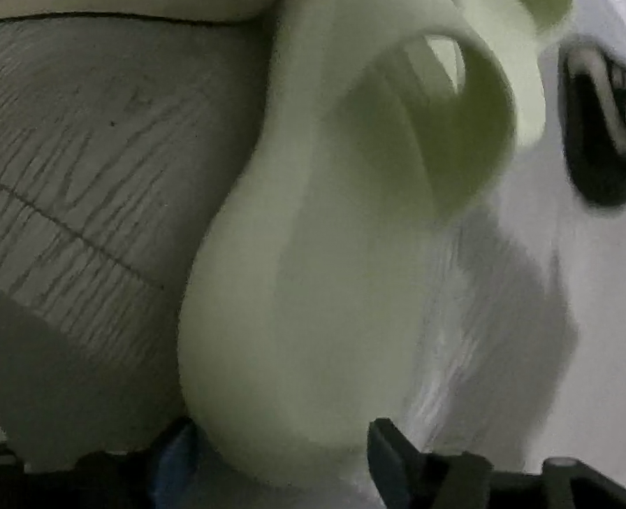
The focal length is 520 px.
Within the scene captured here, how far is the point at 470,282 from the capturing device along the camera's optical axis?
298 millimetres

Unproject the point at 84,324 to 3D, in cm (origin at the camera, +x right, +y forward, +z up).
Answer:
(-7.8, 16.6, -2.3)

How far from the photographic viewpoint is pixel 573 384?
13.67 inches

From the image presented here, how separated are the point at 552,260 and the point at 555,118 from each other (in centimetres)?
14.9

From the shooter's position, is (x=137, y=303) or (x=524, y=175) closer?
(x=137, y=303)

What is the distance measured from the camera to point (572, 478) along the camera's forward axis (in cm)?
8.1

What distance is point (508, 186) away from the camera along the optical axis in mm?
350

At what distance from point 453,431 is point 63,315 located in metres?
0.201

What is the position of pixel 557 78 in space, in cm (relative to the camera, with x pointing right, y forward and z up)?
(24.2, 45.8, 17.8)

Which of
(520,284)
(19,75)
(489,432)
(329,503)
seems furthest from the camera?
(520,284)

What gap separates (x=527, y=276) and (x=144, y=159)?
0.261 m

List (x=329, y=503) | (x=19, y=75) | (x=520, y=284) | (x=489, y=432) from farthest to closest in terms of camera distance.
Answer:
(x=520, y=284), (x=489, y=432), (x=329, y=503), (x=19, y=75)

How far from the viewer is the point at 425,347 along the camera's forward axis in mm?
263

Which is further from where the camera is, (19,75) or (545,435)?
(545,435)

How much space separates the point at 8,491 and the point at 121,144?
0.145 m

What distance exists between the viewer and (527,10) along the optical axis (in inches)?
14.79

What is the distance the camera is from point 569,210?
403mm

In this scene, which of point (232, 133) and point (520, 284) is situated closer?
point (232, 133)

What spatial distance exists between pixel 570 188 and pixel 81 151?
39.0 cm

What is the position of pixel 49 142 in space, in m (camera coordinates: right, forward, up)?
(-0.096, 0.172, 0.043)

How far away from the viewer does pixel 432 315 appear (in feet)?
0.890

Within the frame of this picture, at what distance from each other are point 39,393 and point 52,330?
2.2 cm

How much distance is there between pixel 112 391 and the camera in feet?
0.541
